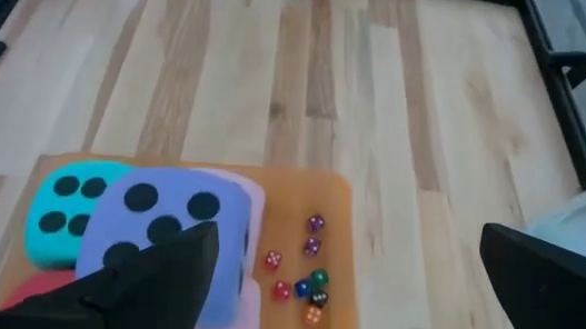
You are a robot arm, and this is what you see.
Of the two ends of the x-interval covering the purple die at pixel 171,203 and the teal die at pixel 57,223, which, right or left, is set by the teal die at pixel 57,223?
[A] left
[B] right

A

If the teal die at pixel 57,223 were moved farther out on its current side of the gripper, which way would it go in the image, right or left?
[A] left
[B] right

A

Where, left or right, would the purple die at pixel 171,203 be in a top-bottom flipped copy of the picture?
[A] right
[B] left

B

